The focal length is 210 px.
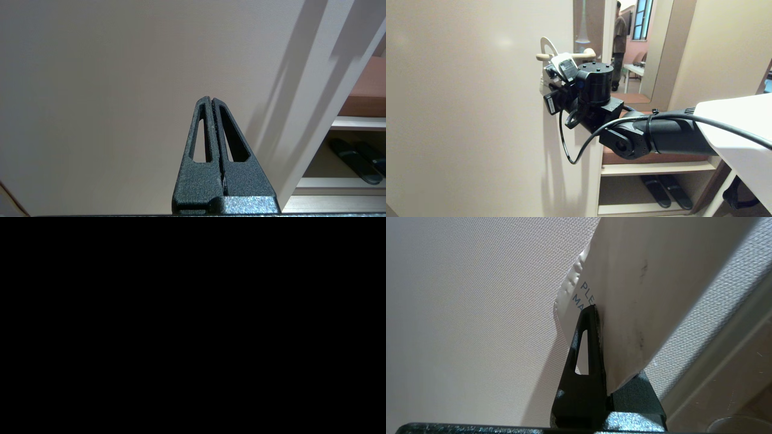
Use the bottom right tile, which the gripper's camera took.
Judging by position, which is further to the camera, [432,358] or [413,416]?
[413,416]

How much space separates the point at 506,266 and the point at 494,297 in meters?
0.03

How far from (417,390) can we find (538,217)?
40.0 centimetres

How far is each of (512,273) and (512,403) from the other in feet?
0.46

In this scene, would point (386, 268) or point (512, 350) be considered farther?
point (386, 268)

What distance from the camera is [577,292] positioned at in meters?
0.13

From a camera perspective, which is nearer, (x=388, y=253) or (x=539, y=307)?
(x=539, y=307)

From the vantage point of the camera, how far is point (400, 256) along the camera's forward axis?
216 mm

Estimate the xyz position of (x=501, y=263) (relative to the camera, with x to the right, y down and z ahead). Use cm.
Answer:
(-5.5, -4.5, 14.7)

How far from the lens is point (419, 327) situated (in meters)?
0.26

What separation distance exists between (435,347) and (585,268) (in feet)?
0.78

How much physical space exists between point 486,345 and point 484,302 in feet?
0.15

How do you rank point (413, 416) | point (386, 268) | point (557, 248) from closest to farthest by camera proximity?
1. point (557, 248)
2. point (386, 268)
3. point (413, 416)

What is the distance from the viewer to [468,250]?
0.16 metres

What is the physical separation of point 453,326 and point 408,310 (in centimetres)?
9.5

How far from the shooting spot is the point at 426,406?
376 mm

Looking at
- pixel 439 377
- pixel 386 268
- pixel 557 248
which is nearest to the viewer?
pixel 557 248

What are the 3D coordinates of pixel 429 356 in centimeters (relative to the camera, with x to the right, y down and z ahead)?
(-20.3, 4.1, 27.9)

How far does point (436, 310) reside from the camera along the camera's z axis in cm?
22.1

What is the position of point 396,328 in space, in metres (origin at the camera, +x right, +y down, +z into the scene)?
(-0.265, 0.005, 0.300)

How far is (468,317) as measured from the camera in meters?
0.20

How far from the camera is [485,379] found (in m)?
0.23

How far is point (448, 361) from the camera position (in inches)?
10.05
